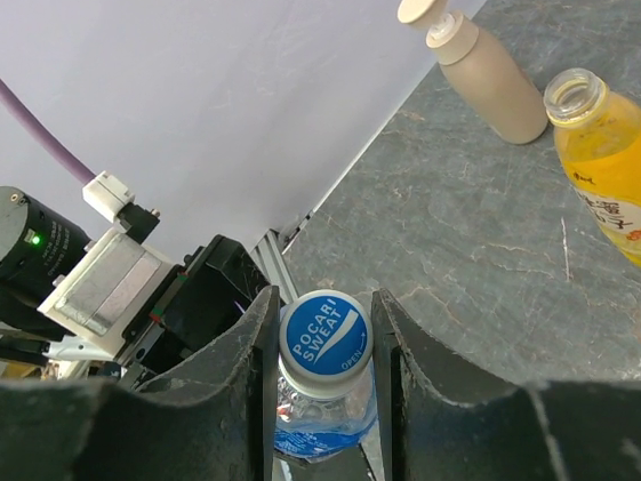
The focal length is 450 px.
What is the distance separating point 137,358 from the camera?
241 millimetres

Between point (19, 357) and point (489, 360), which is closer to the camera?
point (489, 360)

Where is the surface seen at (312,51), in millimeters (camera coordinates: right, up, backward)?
(-12, 290, -690)

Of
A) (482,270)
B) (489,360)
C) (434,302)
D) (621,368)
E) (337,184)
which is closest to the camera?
(621,368)

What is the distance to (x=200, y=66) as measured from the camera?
0.656m

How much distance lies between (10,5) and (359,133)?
51.5 centimetres

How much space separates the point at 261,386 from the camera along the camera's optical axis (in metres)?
0.101

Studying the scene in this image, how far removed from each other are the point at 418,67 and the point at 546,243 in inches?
17.17

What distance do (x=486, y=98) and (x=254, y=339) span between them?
1.412 ft

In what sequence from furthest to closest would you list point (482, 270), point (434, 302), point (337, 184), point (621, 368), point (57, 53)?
point (337, 184), point (57, 53), point (434, 302), point (482, 270), point (621, 368)

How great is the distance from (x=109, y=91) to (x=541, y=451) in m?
0.718

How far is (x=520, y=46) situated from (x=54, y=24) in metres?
0.596

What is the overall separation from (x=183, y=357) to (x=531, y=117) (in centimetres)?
42.1

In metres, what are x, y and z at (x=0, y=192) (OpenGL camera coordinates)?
(-0.179, 0.027, -0.254)

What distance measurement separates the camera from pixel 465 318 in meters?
0.476

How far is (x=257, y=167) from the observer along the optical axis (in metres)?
0.777

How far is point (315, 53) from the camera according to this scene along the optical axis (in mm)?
693

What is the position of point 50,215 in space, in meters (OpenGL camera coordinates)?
(-0.155, 0.014, -0.260)

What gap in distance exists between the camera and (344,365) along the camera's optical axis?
0.131 metres

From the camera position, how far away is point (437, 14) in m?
0.397

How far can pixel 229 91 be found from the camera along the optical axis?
689 mm

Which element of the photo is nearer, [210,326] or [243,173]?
[210,326]

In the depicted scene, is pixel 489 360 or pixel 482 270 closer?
pixel 489 360
